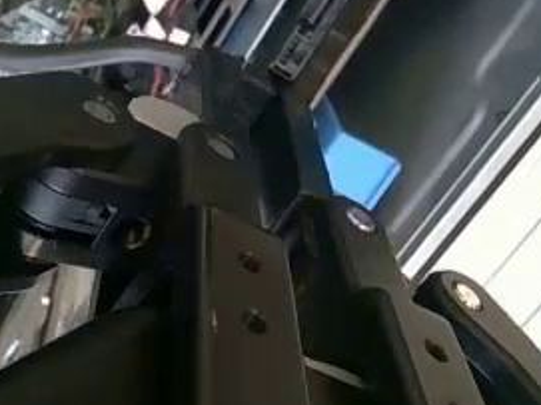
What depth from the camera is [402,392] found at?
88 millimetres

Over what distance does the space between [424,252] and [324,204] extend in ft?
0.37

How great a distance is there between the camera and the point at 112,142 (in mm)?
111

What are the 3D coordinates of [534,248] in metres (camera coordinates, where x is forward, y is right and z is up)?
(0.447, 0.144, -0.024)

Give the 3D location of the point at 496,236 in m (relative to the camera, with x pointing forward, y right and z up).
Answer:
(0.440, 0.121, -0.018)

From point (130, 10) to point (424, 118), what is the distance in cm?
12.0

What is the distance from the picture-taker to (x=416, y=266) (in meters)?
0.23

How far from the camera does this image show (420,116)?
0.26m

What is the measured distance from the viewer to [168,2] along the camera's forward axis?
276 mm

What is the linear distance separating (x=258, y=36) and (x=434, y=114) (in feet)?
0.23

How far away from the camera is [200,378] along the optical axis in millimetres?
75

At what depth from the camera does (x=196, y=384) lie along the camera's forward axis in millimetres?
74

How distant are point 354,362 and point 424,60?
0.19 meters

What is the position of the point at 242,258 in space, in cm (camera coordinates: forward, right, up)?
(9.5, -0.3, -0.7)

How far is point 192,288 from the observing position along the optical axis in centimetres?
8.7

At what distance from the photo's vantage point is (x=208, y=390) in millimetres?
73

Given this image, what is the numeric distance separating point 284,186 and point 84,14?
224 mm
